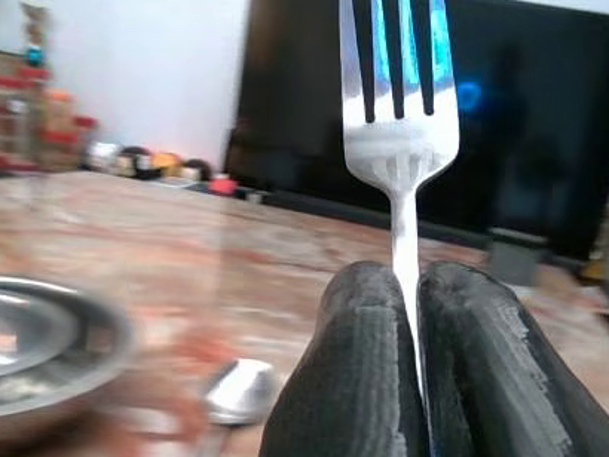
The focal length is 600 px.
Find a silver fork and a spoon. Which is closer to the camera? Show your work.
Silver fork: at (392, 155), depth ≈ 11.7 cm
Spoon: at (241, 392), depth ≈ 33.1 cm
Depths: 11.7 < 33.1
Closer: silver fork
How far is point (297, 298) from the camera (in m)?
0.570
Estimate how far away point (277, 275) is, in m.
0.636
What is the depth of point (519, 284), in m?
0.783
